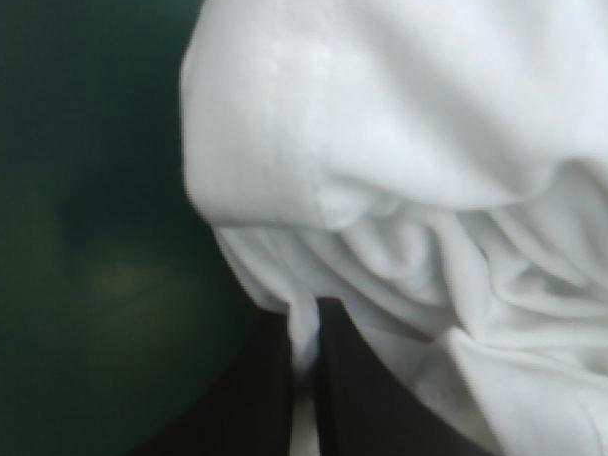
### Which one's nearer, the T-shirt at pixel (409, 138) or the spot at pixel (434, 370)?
the T-shirt at pixel (409, 138)

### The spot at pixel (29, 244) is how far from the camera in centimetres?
10.6 centimeters

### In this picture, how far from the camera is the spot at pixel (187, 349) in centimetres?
11.9 centimeters

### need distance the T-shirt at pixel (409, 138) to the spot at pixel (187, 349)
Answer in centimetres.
7.6 centimeters

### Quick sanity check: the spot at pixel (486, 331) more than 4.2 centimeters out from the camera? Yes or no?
yes

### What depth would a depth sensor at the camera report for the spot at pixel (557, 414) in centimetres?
10.4 centimeters

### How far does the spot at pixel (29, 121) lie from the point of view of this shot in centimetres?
9.7 centimeters

